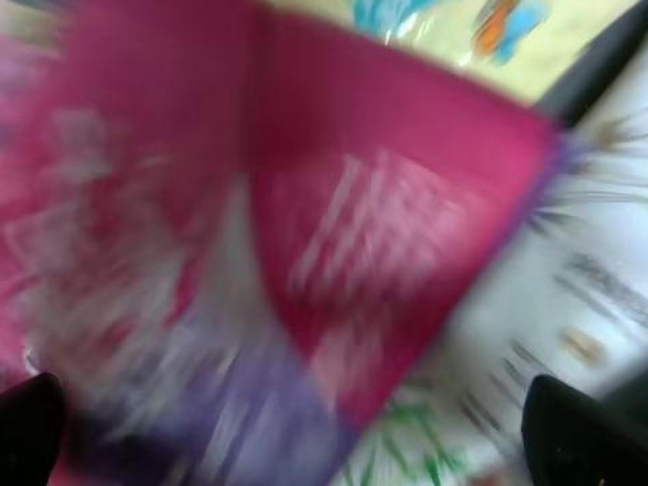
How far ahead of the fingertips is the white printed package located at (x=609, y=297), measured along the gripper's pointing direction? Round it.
3 cm
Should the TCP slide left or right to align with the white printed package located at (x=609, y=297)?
Right
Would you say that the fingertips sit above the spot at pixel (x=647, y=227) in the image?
No
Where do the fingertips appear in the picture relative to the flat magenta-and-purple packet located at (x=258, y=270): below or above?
Below
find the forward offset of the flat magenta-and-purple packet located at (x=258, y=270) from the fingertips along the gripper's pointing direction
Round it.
3 cm
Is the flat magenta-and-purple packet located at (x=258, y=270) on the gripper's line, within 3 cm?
Yes
